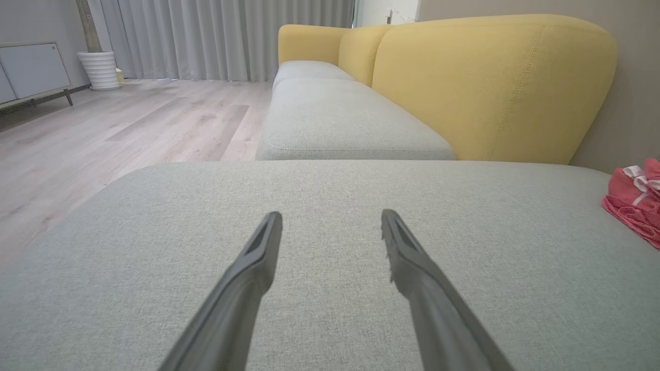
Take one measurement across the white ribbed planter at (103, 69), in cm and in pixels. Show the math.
Physical span ~ 27.6 cm
Edges: (86, 72), (115, 67)
Apparent span = sqrt((115 - 86)**2 + (72 - 67)**2) = 29 px
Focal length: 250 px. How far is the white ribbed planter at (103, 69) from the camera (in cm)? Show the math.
Distance = focal length * physical span / apparent span = 250 * 27.6 / 29 = 237.9 cm
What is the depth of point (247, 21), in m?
3.111
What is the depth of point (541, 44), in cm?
54.6
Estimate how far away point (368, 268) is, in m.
0.255
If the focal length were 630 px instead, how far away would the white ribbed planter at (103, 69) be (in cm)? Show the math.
Distance = focal length * physical span / apparent span = 630 * 27.6 / 29 = 599.6 cm
